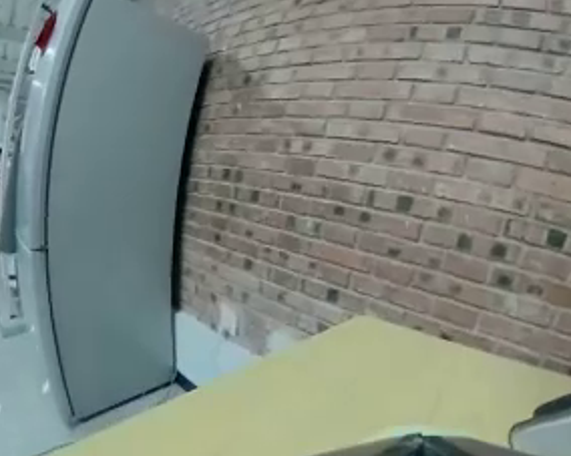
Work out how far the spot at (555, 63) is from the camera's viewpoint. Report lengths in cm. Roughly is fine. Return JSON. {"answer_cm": 50}
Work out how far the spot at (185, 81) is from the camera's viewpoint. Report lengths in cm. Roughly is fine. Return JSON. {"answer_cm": 129}
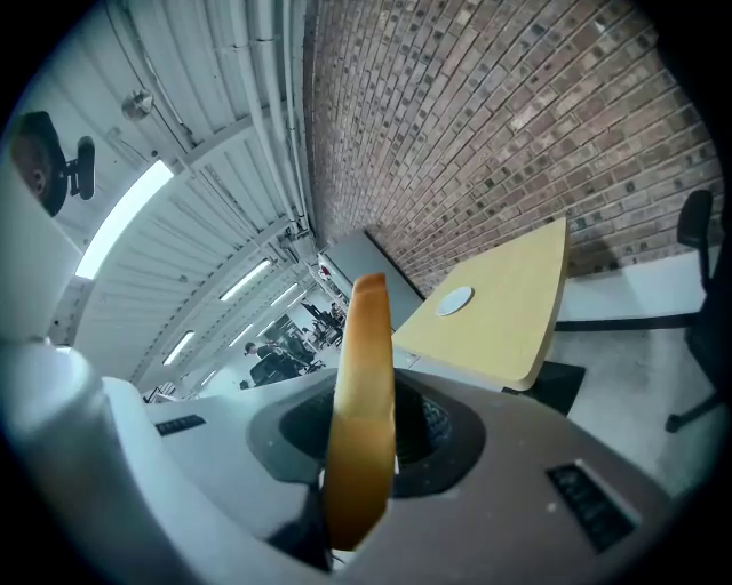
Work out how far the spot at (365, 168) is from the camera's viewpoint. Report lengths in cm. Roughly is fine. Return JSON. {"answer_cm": 125}
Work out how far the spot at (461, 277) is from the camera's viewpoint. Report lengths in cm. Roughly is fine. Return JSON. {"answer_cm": 76}
